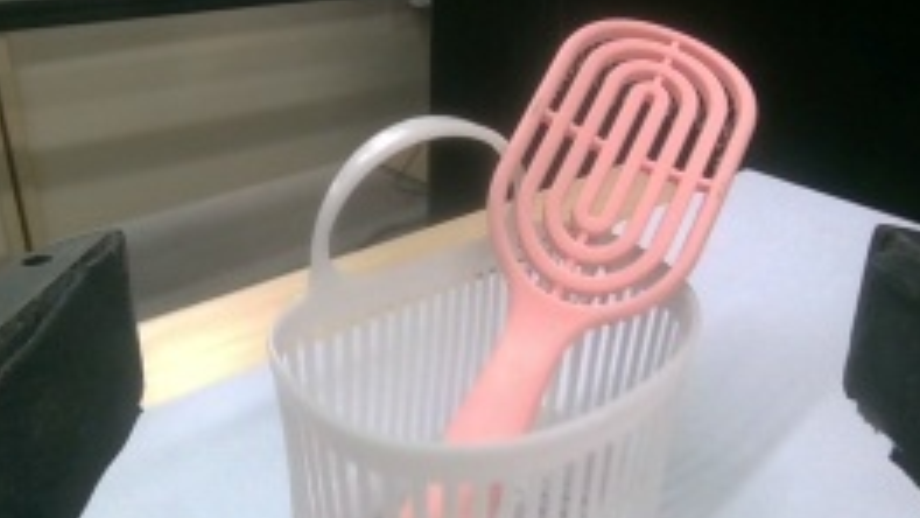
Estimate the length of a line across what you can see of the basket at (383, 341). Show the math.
Real size ≈ 11.6 cm
Edges: (269, 343), (670, 428)
Apparent size = √((670 - 269)² + (428 - 343)²) = 410 px
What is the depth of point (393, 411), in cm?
27.3
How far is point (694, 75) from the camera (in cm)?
27.2
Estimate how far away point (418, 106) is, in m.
1.81
